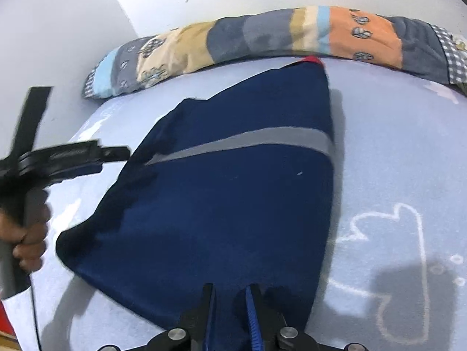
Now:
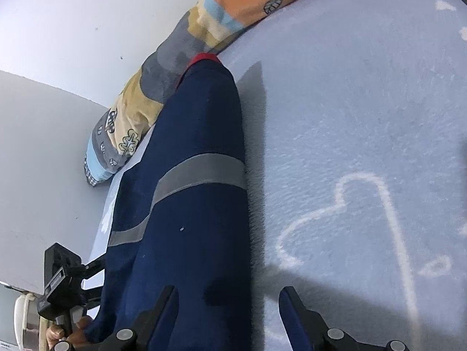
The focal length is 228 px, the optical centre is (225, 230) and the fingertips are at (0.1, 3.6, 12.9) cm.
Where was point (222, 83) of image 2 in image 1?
[326, 89]
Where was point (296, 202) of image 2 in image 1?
[367, 202]
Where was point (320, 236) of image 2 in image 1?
[381, 229]
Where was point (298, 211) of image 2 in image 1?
[369, 207]
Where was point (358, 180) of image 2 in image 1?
[407, 209]
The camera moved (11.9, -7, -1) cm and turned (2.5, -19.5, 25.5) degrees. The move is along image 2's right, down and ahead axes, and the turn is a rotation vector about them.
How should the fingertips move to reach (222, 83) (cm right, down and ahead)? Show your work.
In image 1: (326, 89)
Lens distortion: too large to triangulate
Estimated depth ~ 21.3 cm
Right of the camera ~ -0.3 cm
Down from the camera ~ -16.1 cm
From the fingertips = (right, down, depth) - fingertips = (-0.3, -16.1, 21.3) - (0.1, 3.6, 12.9) = (-0.4, -19.7, 8.4) cm
Between the fingers? no
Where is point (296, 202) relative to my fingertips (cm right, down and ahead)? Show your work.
In image 1: (367, 202)
Lens distortion: too large to triangulate
Estimated depth ~ 14.6 cm
Right of the camera ~ 4.7 cm
Down from the camera ~ -1.9 cm
From the fingertips = (right, down, depth) - fingertips = (4.7, -1.9, 14.6) - (0.1, 3.6, 12.9) = (4.6, -5.5, 1.7) cm
Between the fingers? no
